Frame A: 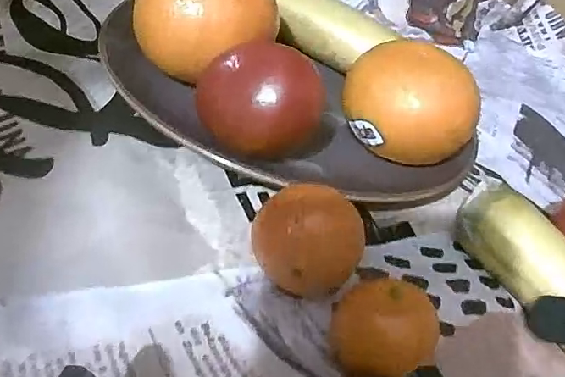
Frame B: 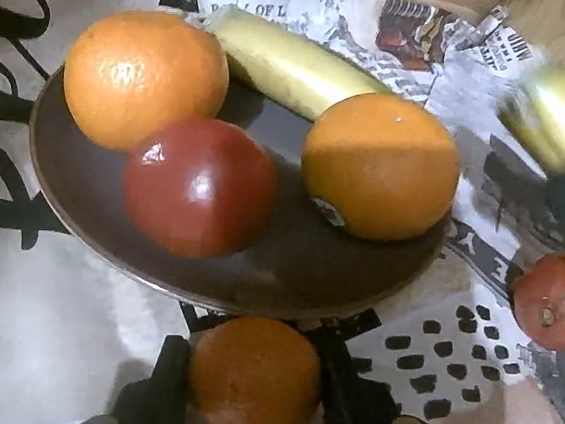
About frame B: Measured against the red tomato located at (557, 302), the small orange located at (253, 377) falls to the left in the image.
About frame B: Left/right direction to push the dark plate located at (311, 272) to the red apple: left.
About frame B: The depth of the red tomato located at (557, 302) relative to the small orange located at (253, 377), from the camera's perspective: farther.
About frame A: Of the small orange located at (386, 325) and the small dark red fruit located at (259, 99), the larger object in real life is the small dark red fruit.
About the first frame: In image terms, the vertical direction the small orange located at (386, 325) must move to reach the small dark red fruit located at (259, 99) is up.
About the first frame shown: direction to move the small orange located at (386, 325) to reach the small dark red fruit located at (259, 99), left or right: left
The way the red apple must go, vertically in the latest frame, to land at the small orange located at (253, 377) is down.
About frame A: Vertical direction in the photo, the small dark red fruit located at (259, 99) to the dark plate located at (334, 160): down.
